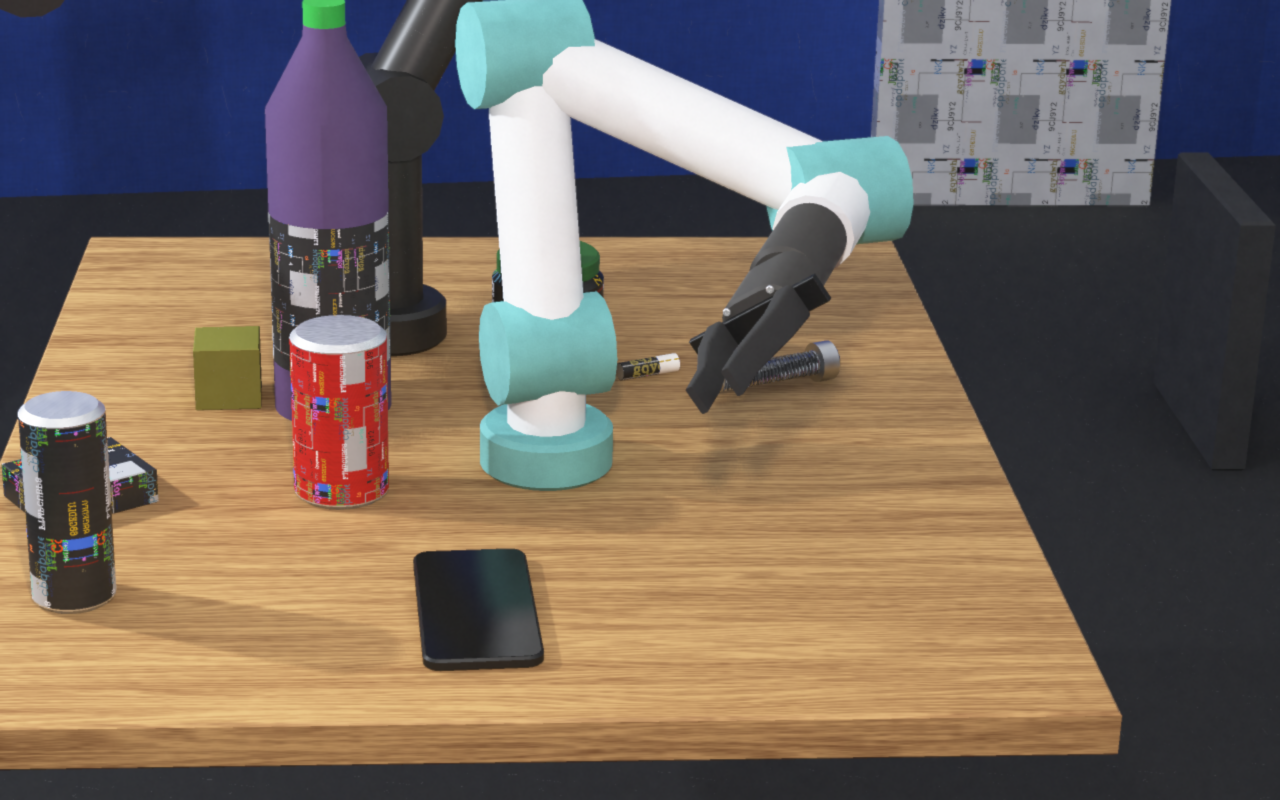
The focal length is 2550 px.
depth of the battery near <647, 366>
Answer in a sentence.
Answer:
The scene depth at the battery near <647, 366> is 2.00 meters.
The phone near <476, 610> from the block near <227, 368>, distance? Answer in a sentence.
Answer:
The distance from the phone near <476, 610> to the block near <227, 368> is 0.39 meters.
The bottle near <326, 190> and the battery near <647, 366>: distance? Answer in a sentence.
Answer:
The distance separating the bottle near <326, 190> and the battery near <647, 366> is roughly 0.31 meters.
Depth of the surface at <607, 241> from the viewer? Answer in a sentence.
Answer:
Along the camera's viewing axis, the surface at <607, 241> is 2.31 meters out.
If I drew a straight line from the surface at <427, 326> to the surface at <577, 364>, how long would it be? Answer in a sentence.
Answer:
The actual distance between the surface at <427, 326> and the surface at <577, 364> is close to 0.29 meters.
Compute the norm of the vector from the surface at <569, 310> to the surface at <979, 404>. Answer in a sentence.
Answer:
Going straight from the surface at <569, 310> to the surface at <979, 404> covers 1.95 meters.
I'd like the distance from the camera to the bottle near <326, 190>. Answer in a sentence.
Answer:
The bottle near <326, 190> has a depth from the camera of 1.83 meters.
